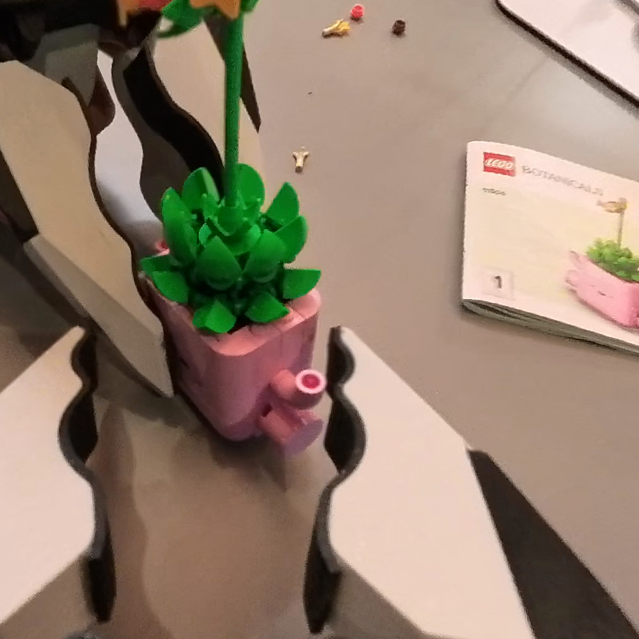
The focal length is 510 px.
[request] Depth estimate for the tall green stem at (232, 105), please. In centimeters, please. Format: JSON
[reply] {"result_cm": 11.0}
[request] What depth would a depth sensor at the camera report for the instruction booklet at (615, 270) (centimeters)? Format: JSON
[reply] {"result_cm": 25.6}
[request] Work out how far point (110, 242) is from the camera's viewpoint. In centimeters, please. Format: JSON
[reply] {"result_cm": 13.6}
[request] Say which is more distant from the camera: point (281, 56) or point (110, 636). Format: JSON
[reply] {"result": "point (281, 56)"}
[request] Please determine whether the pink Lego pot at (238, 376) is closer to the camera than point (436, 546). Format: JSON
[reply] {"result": false}
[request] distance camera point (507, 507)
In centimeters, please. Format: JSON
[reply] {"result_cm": 8.3}
